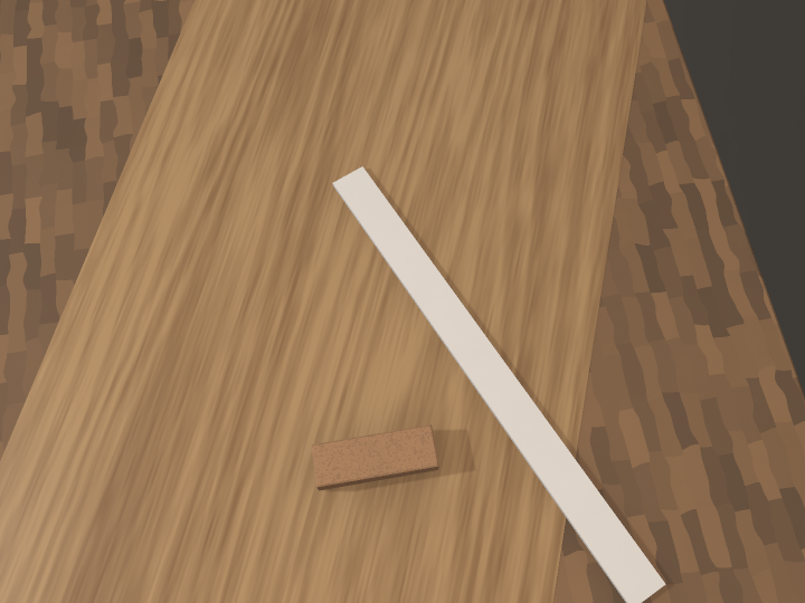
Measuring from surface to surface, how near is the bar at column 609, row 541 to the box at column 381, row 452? 3.3 cm
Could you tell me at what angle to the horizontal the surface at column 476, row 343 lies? 0°
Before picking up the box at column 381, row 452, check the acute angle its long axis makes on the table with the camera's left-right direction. 10°
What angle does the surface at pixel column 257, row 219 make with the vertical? 90°
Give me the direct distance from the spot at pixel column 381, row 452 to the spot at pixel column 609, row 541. 12.2 cm
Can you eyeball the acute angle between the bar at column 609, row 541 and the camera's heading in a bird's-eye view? 33°
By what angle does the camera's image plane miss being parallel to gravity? 69°
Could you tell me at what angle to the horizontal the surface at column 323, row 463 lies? 0°
